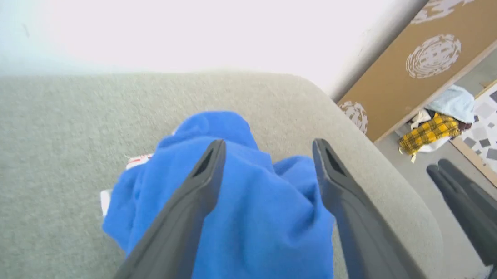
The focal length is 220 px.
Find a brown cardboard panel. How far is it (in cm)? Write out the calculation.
Location: (447, 46)
Opposite edges: (428, 3), (475, 57)
Span in pixels = √((475 - 428)² + (57 - 3)²) = 72 px
Physical span ≈ 23.4 cm
Depth = focal length · physical span / span in pixels = 220 · 23.4 / 72 = 71.5 cm
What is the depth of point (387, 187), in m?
0.418
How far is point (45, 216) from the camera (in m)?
0.156
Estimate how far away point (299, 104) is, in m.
0.463
